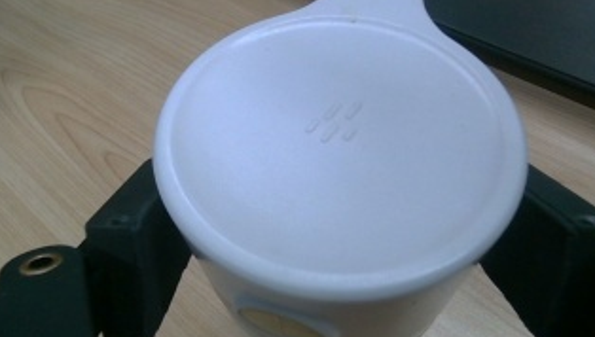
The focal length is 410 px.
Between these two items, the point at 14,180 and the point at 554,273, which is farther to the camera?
the point at 14,180

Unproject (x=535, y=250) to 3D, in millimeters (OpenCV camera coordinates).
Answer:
(42, 15, 74)

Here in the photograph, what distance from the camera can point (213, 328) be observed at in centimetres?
17.4

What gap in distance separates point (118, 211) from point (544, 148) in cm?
22.2

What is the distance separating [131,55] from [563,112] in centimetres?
27.3

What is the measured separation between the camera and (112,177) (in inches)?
8.64

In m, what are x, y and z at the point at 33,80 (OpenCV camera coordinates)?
(-0.174, -0.058, 0.266)

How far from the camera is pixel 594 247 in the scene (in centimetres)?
6.6

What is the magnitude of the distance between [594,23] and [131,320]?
0.31m

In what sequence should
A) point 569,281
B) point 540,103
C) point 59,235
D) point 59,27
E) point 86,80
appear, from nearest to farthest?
point 569,281
point 59,235
point 540,103
point 86,80
point 59,27

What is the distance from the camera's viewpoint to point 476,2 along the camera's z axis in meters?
0.28

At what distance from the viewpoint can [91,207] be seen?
0.21 metres

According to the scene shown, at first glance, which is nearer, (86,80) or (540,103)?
(540,103)

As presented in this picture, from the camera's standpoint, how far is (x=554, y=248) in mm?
69

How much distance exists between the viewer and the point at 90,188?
0.709 ft

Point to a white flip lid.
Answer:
(340, 127)

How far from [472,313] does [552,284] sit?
0.12 m

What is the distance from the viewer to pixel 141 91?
0.26 meters
